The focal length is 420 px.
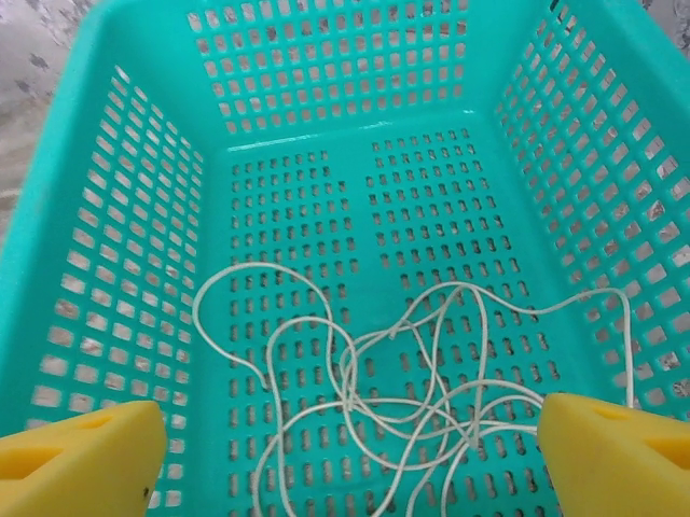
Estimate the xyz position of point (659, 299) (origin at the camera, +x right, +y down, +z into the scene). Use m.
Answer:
(0.131, 0.017, 0.174)

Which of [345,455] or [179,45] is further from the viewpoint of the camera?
[179,45]

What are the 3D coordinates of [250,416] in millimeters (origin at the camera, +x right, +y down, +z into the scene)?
(-49, 80, 214)

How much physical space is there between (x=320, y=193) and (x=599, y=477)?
0.747ft

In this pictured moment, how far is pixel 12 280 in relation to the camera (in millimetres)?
140

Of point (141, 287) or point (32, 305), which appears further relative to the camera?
point (141, 287)

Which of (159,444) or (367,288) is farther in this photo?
(367,288)

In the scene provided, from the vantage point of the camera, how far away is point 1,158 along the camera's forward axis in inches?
12.98

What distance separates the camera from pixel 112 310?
174 mm

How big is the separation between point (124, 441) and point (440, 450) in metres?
0.15

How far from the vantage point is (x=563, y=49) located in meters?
0.21

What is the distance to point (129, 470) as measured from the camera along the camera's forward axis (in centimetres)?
8.1

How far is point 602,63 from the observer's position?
0.625 feet

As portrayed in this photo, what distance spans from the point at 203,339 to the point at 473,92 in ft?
0.77

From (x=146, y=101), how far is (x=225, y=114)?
0.189 feet

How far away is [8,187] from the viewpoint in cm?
31.2

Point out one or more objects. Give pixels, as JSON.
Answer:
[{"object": "teal basket", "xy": [140, 215]}]

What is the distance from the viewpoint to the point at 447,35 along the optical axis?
261 millimetres
